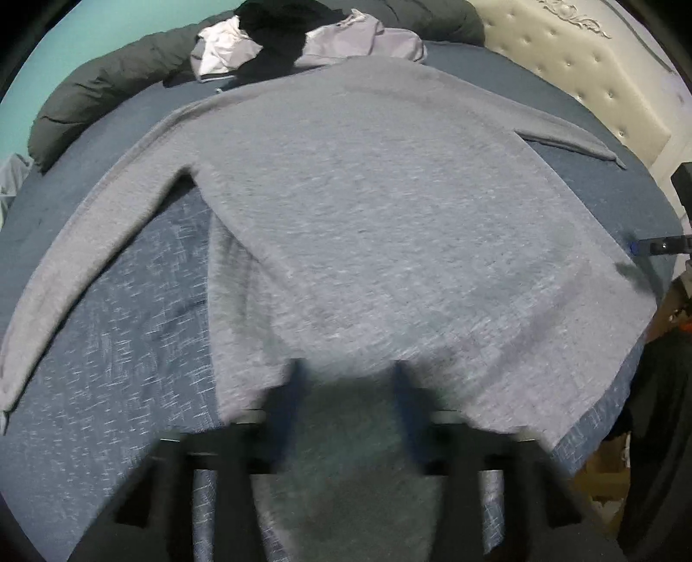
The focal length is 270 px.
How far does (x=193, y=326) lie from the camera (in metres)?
0.18

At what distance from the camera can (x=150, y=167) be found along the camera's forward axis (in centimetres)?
24.1

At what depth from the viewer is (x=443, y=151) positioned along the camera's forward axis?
0.866 ft

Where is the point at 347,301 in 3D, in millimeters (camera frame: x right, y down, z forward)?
(1, 4, 180)

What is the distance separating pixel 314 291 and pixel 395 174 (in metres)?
0.14

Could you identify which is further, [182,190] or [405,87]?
[405,87]

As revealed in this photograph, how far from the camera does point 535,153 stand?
27.4 centimetres

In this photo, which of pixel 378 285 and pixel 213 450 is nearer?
pixel 213 450

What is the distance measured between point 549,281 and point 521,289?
41 millimetres

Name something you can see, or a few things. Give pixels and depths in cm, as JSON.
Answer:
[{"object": "grey sweater", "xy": [368, 225], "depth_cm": 20.9}]

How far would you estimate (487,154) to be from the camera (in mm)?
272

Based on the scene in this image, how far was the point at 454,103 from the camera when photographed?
0.31 metres

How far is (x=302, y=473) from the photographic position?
133 mm

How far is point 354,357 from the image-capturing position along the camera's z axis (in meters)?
0.16

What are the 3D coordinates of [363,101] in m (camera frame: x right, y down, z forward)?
(0.025, -0.275, 0.307)

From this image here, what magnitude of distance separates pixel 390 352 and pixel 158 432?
17.7 centimetres

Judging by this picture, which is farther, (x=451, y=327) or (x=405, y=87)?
(x=405, y=87)

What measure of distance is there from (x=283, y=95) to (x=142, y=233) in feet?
0.93
